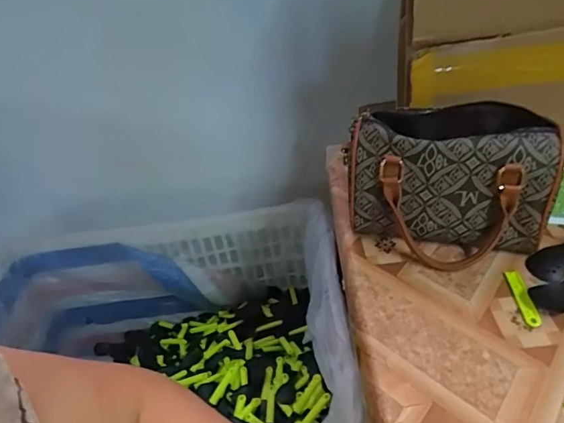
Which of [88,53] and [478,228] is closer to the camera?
[478,228]

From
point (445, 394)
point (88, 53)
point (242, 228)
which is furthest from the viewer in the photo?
point (242, 228)

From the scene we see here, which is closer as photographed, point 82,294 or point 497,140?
point 497,140

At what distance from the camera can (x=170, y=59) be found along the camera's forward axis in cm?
92.8

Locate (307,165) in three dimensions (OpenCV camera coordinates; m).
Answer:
(0.095, -0.166, 1.622)

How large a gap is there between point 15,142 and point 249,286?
74.7 centimetres

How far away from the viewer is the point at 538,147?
1.525ft

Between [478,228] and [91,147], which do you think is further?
[91,147]

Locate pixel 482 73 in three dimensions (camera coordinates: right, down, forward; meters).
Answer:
(0.281, -0.193, 0.616)

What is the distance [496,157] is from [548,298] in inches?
6.52

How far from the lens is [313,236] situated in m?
1.09

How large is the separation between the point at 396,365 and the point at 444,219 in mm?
185

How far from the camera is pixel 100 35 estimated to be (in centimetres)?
81.1

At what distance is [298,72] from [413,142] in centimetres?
71.5

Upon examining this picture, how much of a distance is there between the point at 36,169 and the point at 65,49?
545 mm

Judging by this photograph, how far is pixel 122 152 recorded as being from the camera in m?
1.31

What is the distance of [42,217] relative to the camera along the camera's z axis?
141.6cm

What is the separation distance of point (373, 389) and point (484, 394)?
0.337 ft

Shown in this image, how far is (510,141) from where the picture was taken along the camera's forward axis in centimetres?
46.8

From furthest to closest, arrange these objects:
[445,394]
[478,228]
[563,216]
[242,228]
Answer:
[242,228] → [563,216] → [478,228] → [445,394]

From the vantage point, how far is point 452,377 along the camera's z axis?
1.409 ft

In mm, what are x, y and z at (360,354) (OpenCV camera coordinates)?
(82, 150, 467)

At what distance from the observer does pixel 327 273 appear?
3.082 ft
